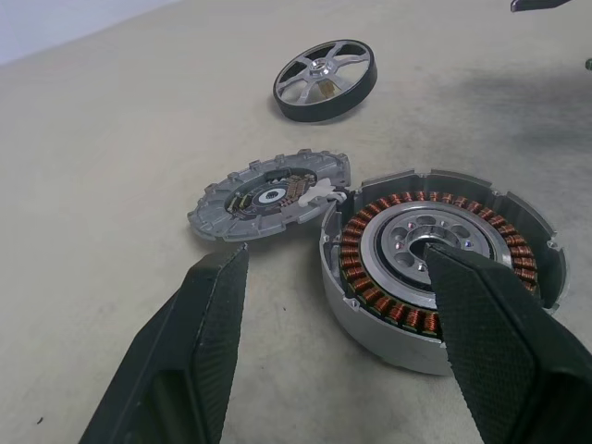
Which lies at a shorter distance from the camera: the spot at pixel (539, 116) or the spot at pixel (384, 357)?
=> the spot at pixel (384, 357)
Looking at this photo, is the spot at pixel (239, 271) or the spot at pixel (540, 203) farther from where the picture was taken?
=> the spot at pixel (540, 203)
Compute the depth of the spot at pixel (136, 289) in camera coordinates. Give it in centimeters.
=> about 15.9 cm
How far away does the spot at pixel (468, 76) sit from the point where this was shot in centimeters?
=> about 23.9 cm
Report the depth value at the spot at pixel (550, 106). Give it in centimeters.
=> about 20.5 cm
